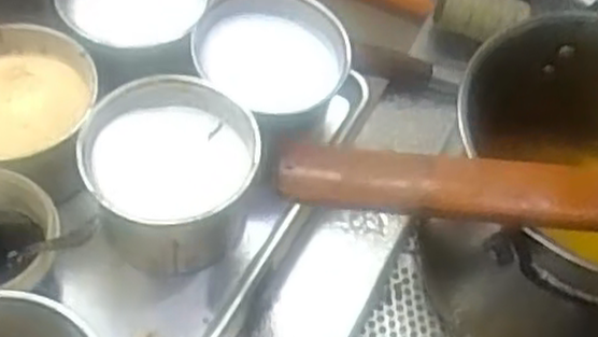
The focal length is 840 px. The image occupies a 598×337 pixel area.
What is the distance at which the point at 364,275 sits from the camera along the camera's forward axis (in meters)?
0.687

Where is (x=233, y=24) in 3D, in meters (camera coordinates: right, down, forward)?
(-0.053, -0.117, 0.678)

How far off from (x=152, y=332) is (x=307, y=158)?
0.561 ft

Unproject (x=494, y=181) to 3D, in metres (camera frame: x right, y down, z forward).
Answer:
(0.124, 0.008, 0.529)

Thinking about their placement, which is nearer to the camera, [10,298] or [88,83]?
[10,298]

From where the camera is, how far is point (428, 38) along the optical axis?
817 mm

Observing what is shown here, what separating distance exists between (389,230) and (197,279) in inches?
7.02

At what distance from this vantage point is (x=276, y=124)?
2.094 feet

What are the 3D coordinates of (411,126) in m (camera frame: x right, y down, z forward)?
(0.107, -0.040, 0.795)

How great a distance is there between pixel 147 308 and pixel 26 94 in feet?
0.604

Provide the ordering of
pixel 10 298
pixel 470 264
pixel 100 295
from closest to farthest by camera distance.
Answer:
pixel 10 298 < pixel 100 295 < pixel 470 264

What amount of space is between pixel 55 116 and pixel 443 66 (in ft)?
1.183

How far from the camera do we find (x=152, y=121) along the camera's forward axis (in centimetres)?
62.5

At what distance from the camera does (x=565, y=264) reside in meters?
0.530

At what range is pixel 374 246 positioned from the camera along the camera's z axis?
2.307 ft

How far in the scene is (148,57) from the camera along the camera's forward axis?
0.642m

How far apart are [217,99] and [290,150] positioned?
0.097 meters

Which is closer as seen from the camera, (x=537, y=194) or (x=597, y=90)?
(x=537, y=194)

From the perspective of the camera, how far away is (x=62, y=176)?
605 mm

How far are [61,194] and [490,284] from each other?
343mm

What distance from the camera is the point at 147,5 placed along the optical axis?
75.5cm

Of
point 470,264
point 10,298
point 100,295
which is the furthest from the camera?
point 470,264

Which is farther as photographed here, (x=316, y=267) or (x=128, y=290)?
(x=316, y=267)
